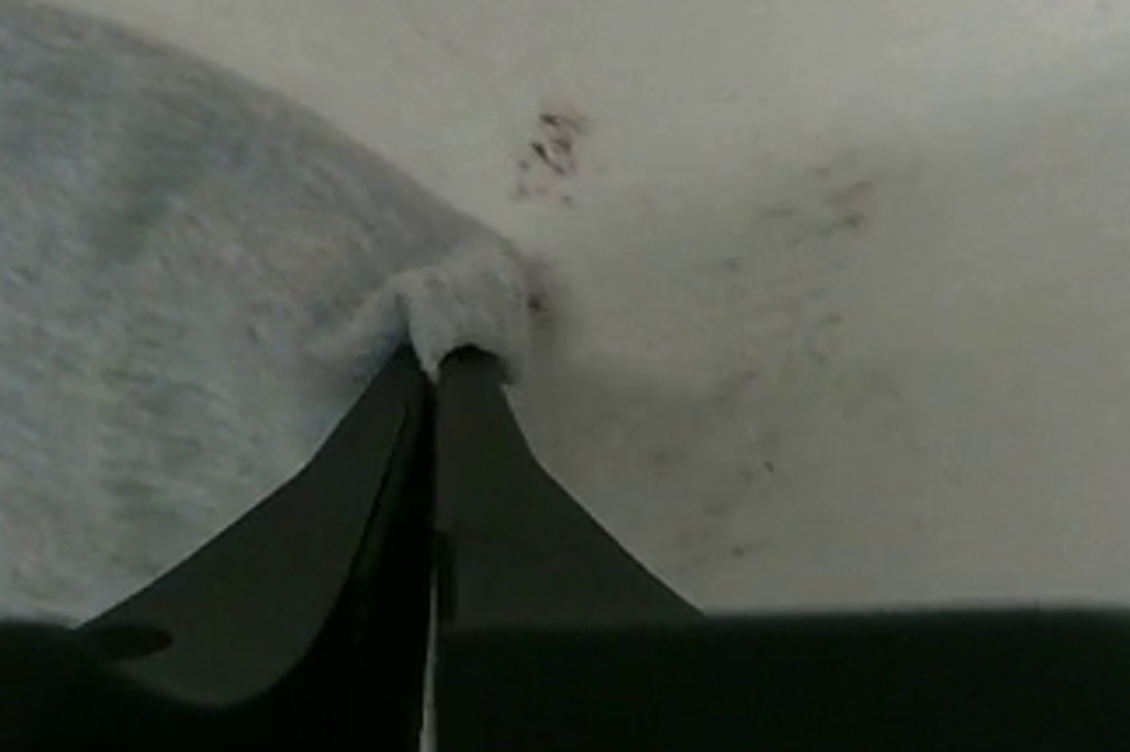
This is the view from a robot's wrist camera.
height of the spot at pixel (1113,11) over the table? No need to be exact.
About 0 centimeters.

